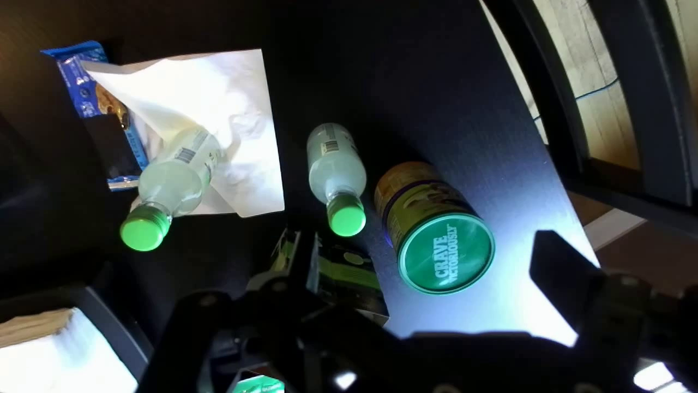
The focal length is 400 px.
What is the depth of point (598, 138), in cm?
116.6
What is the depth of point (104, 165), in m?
0.393
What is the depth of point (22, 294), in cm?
41.3
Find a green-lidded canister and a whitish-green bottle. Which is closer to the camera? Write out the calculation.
Green-lidded canister: at (439, 235), depth ~ 33.5 cm
Whitish-green bottle: at (175, 178), depth ~ 30.4 cm
Depths: 30.4 < 33.5
Closer to the camera: whitish-green bottle
